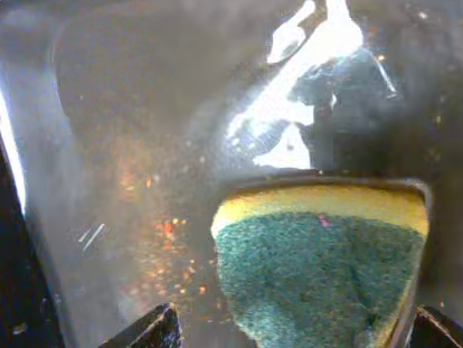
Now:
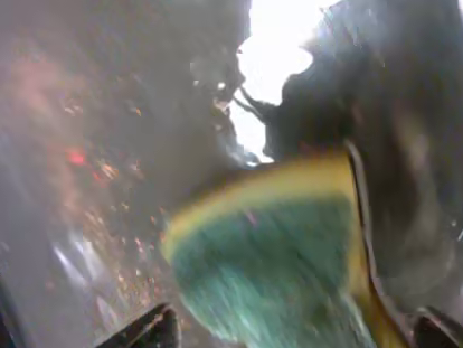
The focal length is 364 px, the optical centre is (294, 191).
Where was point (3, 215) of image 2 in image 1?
[80, 269]
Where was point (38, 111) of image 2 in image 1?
[123, 177]
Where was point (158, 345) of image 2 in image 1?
on the gripper
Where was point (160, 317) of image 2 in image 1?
on the gripper
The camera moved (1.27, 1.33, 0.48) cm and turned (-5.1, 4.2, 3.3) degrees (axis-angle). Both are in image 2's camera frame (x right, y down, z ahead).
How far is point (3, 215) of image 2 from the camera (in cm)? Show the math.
Match in image 1: (80, 269)
Lens distortion: small
With the camera's turn undone = (80, 269) rotated by (5.1, -4.2, -3.3) degrees = (51, 252)
Parallax in x = 51 − 3 = 48 px
Pixels from centre = 51 − 294 = -243 px
Depth = (focal length × move right − pixels from centre × move ahead) ÷ parallax = (364 × 1.27 − (-243) × 0.48) ÷ 48 = (462.28 − (-116.64)) ÷ 48 = 578.92 ÷ 48 = 12.1 cm
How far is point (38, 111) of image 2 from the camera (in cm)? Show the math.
Match in image 1: (123, 177)
Lens distortion: small
With the camera's turn undone = (123, 177) rotated by (5.1, -4.2, -3.3) degrees = (86, 154)
Parallax in x = 86 − 38 = 48 px
Pixels from centre = 86 − 294 = -208 px
Depth = (focal length × move right − pixels from centre × move ahead) ÷ parallax = (364 × 1.27 − (-208) × 0.48) ÷ 48 = (462.28 − (-99.84)) ÷ 48 = 562.12 ÷ 48 = 11.7 cm
